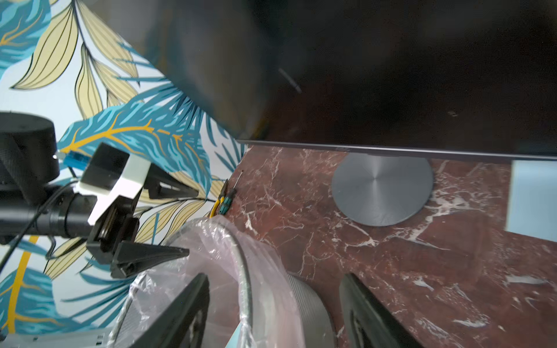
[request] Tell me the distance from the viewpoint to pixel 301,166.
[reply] Approximately 0.600m.
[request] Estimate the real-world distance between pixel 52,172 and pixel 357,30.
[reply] The distance is about 0.335m.
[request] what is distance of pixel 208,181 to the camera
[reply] The depth is 0.800m.
